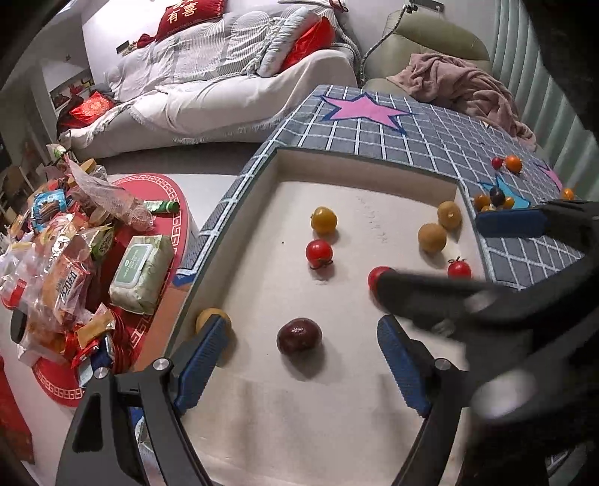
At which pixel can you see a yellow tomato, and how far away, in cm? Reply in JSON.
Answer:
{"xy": [323, 220], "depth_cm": 18.5}

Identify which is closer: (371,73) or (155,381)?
(155,381)

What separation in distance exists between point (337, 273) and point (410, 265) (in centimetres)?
6.3

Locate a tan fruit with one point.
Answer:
[204, 318]

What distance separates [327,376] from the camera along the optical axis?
132 millimetres

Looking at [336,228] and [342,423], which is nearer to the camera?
[342,423]

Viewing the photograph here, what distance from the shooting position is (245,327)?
152 millimetres

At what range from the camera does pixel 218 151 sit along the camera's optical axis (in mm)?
1257

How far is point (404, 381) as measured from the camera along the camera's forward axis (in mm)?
75

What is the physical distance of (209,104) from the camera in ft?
2.88

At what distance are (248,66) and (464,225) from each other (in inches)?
49.72

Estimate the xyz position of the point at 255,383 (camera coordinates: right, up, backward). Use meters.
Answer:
(-0.030, -0.082, -0.130)

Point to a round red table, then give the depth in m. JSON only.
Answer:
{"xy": [163, 188], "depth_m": 0.564}

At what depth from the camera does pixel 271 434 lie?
110 mm

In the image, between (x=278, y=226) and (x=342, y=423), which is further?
(x=278, y=226)

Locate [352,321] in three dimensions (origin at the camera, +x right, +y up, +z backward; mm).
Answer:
(35, -46, -152)

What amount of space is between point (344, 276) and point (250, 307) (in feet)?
0.24

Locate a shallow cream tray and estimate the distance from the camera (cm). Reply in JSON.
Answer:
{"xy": [337, 392], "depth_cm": 12.5}

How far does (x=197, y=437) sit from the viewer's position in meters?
0.10

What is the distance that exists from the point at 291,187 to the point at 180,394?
0.700ft

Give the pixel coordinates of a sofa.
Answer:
[224, 75]

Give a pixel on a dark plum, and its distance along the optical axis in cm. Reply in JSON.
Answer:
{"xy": [298, 335], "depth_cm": 12.6}

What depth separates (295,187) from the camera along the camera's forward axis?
0.23 m
